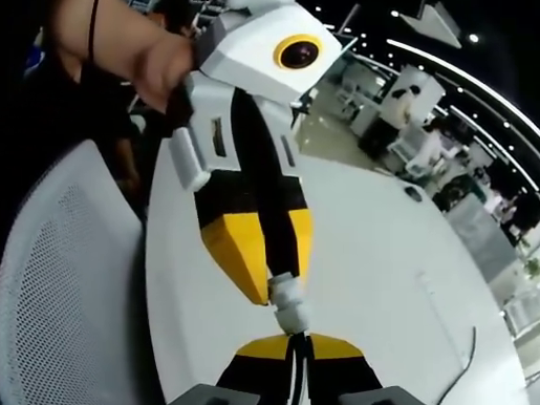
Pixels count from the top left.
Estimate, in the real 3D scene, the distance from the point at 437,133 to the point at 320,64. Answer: about 3.16m
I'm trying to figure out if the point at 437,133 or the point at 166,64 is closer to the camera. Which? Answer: the point at 166,64
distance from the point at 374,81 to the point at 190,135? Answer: about 5.78m
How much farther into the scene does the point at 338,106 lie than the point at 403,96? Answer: about 1.74m
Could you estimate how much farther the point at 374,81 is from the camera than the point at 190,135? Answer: about 4.29m
